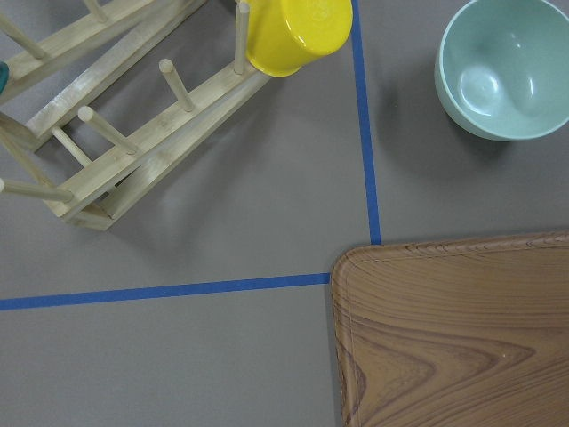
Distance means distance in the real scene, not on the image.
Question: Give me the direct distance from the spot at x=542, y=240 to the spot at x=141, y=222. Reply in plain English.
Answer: approx 14.7 inches

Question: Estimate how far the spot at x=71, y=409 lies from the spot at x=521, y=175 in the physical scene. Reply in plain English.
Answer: About 18.6 inches.

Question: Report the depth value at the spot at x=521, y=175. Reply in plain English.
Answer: About 15.9 inches.

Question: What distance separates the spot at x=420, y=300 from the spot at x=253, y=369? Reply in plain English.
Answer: The distance is about 6.4 inches.

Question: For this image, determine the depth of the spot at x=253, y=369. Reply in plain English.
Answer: Estimated at 14.8 inches.

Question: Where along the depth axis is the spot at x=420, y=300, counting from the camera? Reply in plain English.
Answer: Maybe 14.7 inches.

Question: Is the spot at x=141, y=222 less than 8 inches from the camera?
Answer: no

